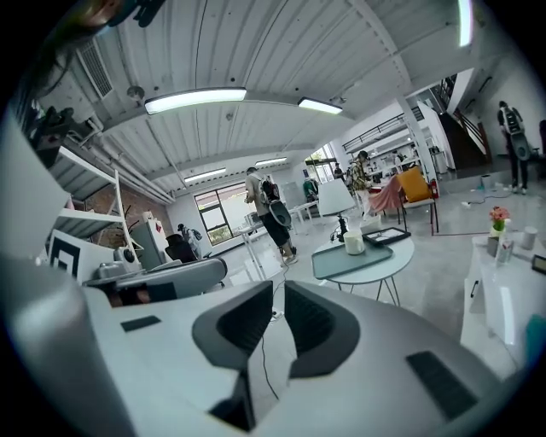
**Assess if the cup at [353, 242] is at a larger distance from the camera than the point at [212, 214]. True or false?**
false

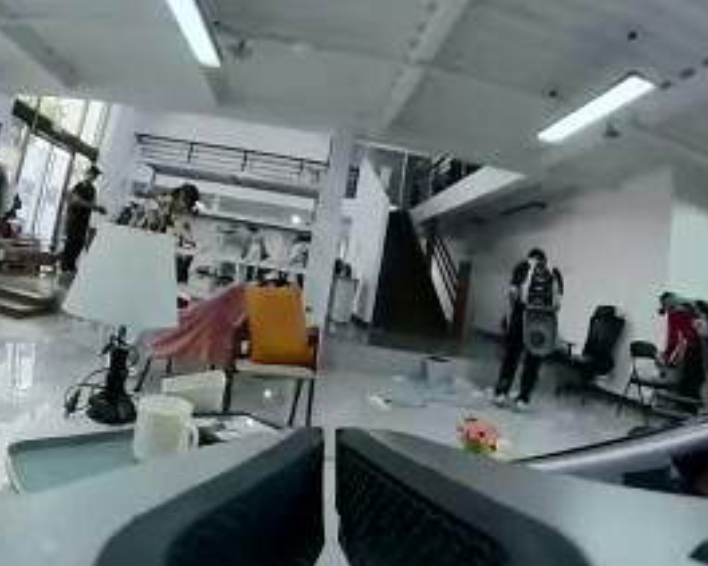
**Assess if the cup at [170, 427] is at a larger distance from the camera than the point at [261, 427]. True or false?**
false

